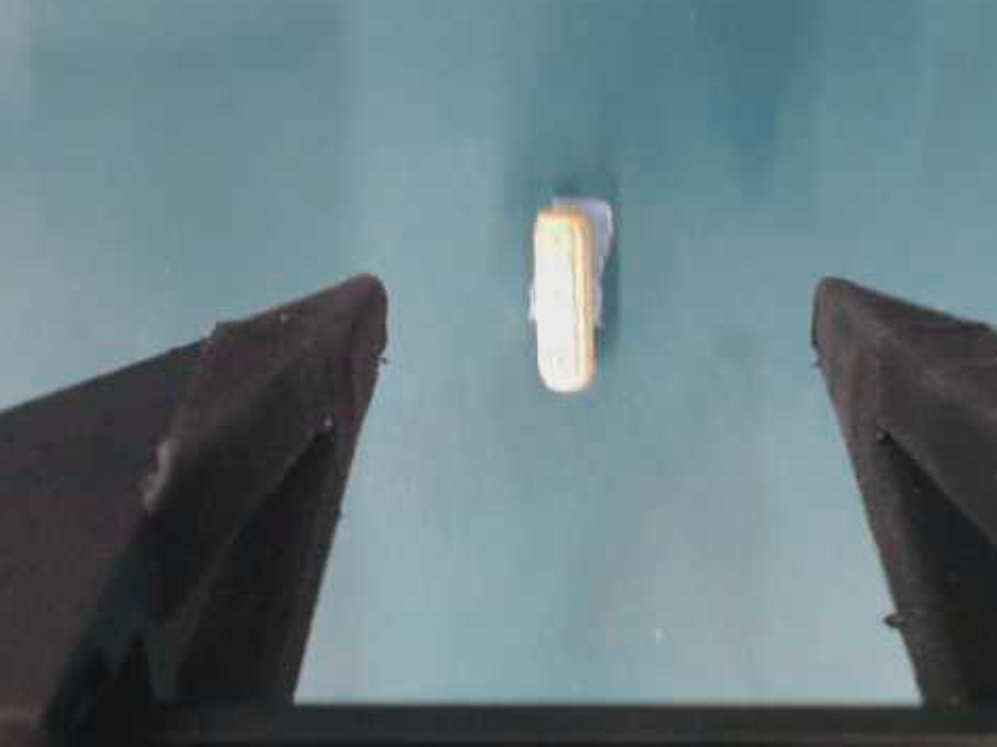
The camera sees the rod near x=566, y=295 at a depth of 0.184m.
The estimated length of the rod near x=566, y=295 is 0.027m.
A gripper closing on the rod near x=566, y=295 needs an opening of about 0.010m.
